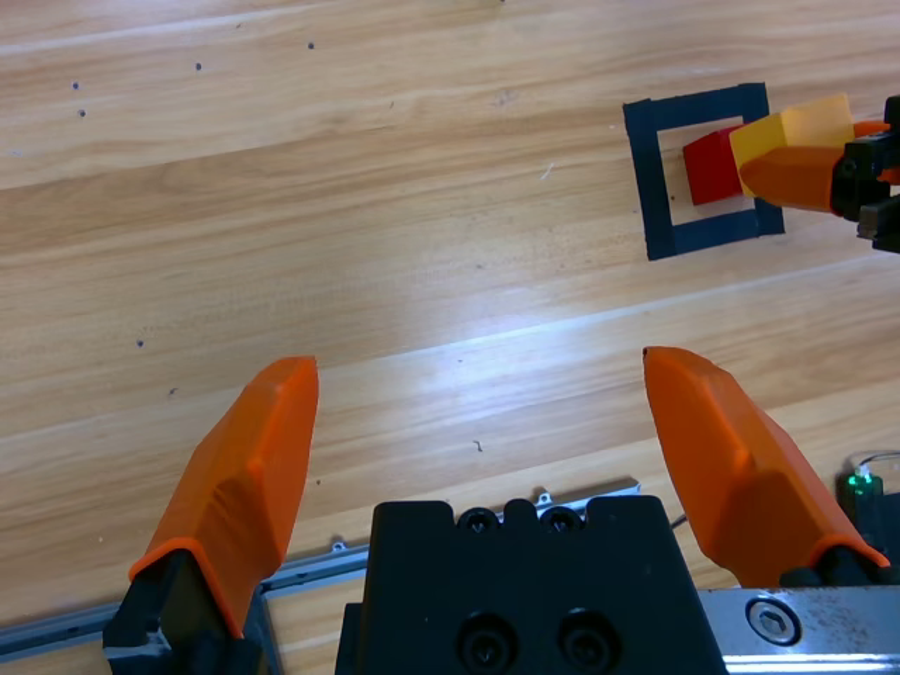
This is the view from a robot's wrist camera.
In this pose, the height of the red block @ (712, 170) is 4.1 centimetres.
